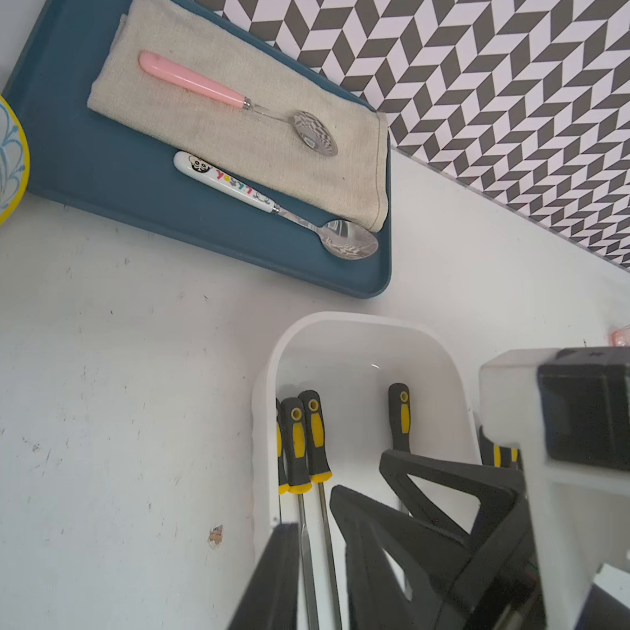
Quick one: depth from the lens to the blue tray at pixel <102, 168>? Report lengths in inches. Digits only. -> 11.5
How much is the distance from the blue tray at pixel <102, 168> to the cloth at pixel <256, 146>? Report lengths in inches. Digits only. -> 5.3
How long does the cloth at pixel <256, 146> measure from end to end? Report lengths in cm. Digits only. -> 28.0
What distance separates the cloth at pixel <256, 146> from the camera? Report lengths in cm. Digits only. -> 35.1
